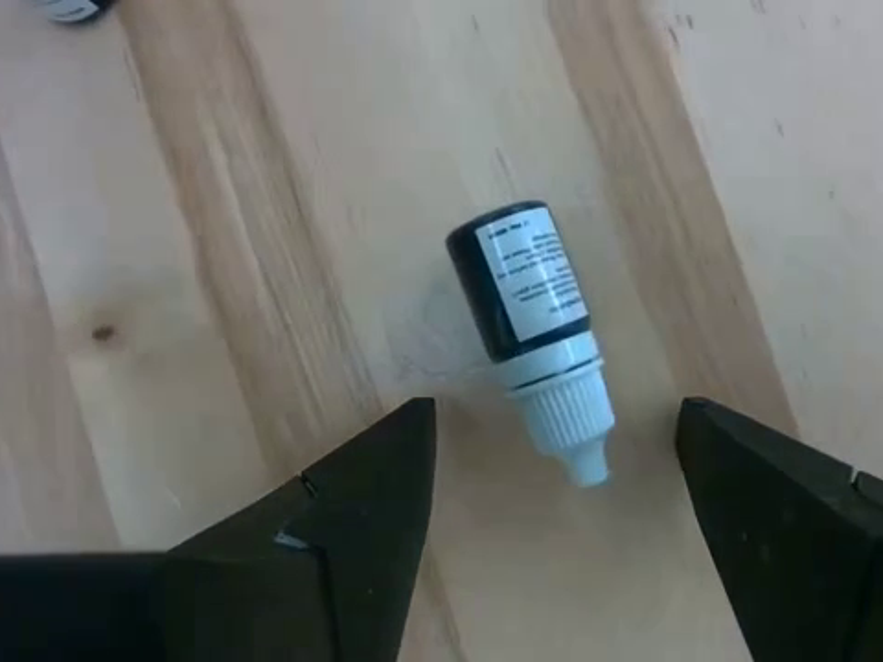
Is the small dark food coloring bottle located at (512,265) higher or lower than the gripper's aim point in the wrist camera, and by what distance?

31 mm up in the wrist view.

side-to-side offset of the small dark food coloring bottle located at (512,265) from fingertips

It comes to 11 mm left.

